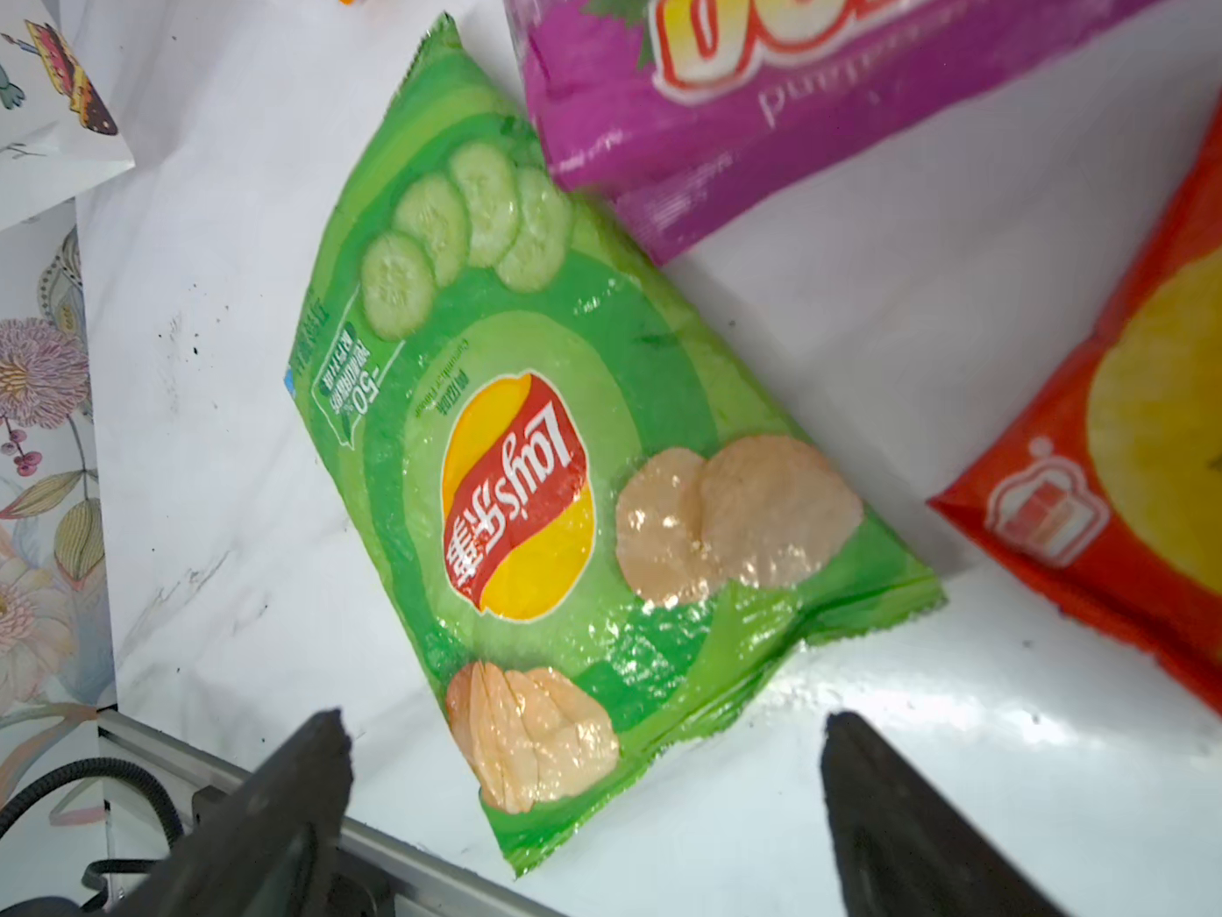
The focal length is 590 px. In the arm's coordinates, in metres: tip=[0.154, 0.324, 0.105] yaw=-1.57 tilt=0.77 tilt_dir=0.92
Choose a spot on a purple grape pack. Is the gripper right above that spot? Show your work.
Purple grape pack: pixel (733, 44)
Spot straight below the gripper: (746, 605)
Error right in the picture ≈ 0.014 m (measured in the arm's xy plane; from this camera angle, the point appears left of the landing spot)
Error up in the picture ≈ 0.112 m
Picture right, in the arm's axes = (cos(yaw), sin(yaw)) = (cos(-1.57), sin(-1.57)) = (0.001, -1.000)
Picture up, in the arm's axes = (-sin(yaw), cos(yaw)) = (1.000, 0.001)
Move = error right × picture right + error up × picture up = 0.014 × (0.001, -1.000) + 0.112 × (1.000, 0.001) = (0.112, -0.014) m
Goal = tip + move = (0.154, 0.324) + (0.112, -0.014) = (0.266, 0.310) m
Distance to move = √(0.112² + (-0.014)²) = 0.113 m
Lined up (within 0.02 m)? 0.113 ≥ 0.02, so no
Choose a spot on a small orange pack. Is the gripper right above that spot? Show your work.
Small orange pack: pixel (1206, 489)
Spot straight below the gripper: (746, 605)
Error right in the picture ≈ 0.083 m
Error up in the picture ≈ 0.036 m
Picture right, in the arm's axes = (cos(yaw), sin(yaw)) = (cos(-1.57), sin(-1.57)) = (0.001, -1.000)
Picture up, in the arm's axes = (-sin(yaw), cos(yaw)) = (1.000, 0.001)
Move = error right × picture right + error up × picture up = 0.083 × (0.001, -1.000) + 0.036 × (1.000, 0.001) = (0.036, -0.083) m
Goal = tip + move = (0.154, 0.324) + (0.036, -0.083) = (0.190, 0.241) m
Distance to move = √(0.036² + (-0.083)²) = 0.090 m
Lined up (within 0.02 m)? 0.090 ≥ 0.02, so no
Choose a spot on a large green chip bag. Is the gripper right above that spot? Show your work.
Large green chip bag: pixel (615, 536)
Spot straight below the gripper: (746, 605)
Error right in the picture ≈ -0.038 m
Error up in the picture ≈ 0.012 m
Picture right, in the arm's axes = (cos(yaw), sin(yaw)) = (cos(-1.57), sin(-1.57)) = (0.001, -1.000)
Picture up, in the arm's axes = (-sin(yaw), cos(yaw)) = (1.000, 0.001)
Move = error right × picture right + error up × picture up = -0.038 × (0.001, -1.000) + 0.012 × (1.000, 0.001) = (0.012, 0.038) m
Goal = tip + move = (0.154, 0.324) + (0.012, 0.038) = (0.166, 0.362) m
Distance to move = √(0.012² + 0.038²) = 0.040 m
Lined up (within 0.02 m)? 0.040 ≥ 0.02, so no
